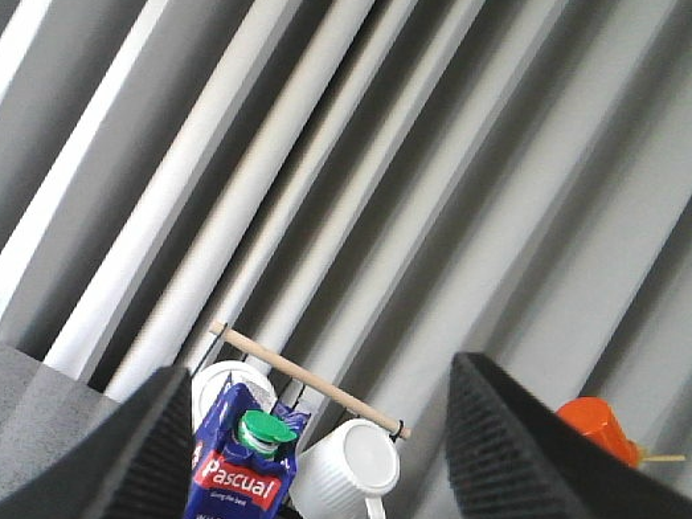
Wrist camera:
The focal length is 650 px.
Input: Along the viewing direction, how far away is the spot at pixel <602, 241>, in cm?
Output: 89.6
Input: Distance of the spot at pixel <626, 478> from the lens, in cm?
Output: 7.9
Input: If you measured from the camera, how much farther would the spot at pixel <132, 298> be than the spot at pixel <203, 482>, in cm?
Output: 44.9
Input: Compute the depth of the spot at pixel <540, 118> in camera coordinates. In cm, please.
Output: 87.9
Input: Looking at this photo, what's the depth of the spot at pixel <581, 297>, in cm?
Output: 89.7
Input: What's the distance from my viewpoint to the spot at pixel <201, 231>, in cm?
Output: 82.4
